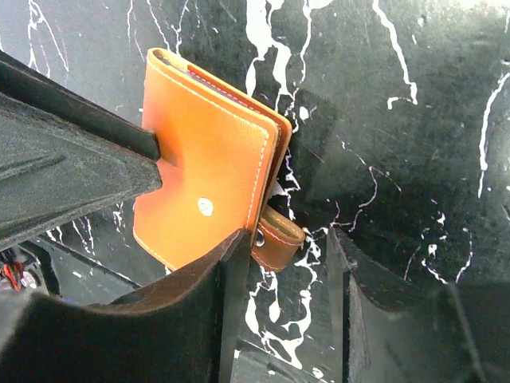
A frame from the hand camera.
Check whether the end effector's approach axis comes within 1.8 cm of the card holder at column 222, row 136. Yes or no?

No

